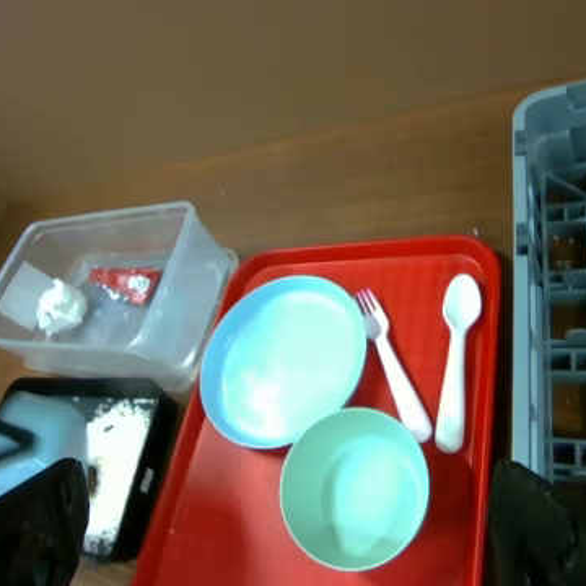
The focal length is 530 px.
**Question:** I need to know whether the plate at pixel column 284, row 360 is less than 80 centimetres from the hand's fingertips.
**Answer:** Yep

